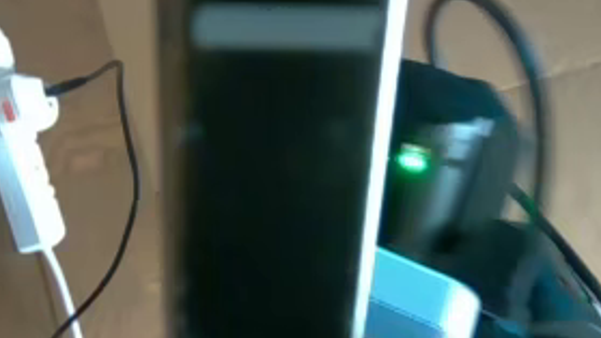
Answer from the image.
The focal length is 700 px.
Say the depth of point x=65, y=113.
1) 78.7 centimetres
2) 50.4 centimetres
1
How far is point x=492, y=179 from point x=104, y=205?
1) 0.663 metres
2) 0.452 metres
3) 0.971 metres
1
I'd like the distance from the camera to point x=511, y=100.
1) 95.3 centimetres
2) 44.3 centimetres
1
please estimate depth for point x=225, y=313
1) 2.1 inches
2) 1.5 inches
1
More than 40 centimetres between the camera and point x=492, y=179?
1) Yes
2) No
2
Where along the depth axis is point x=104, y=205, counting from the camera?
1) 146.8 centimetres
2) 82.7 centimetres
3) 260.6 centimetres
2
